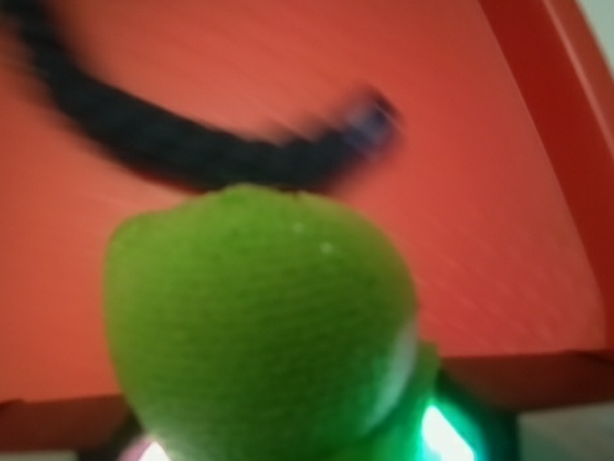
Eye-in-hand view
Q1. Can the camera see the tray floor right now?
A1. Yes

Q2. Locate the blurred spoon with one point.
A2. Not in frame

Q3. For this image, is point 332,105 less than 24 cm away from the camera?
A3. Yes

